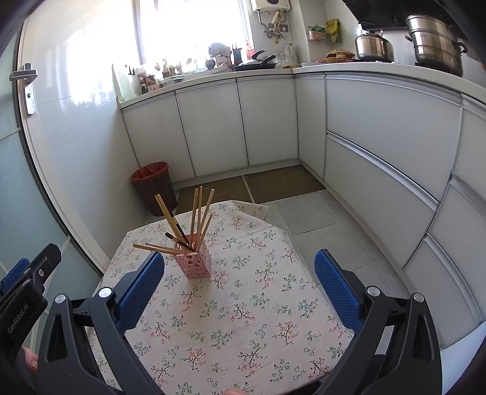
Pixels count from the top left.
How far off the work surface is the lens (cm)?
41.4

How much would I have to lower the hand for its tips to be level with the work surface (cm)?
31.1

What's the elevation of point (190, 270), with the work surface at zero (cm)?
3.4

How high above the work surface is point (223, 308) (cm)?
0.0

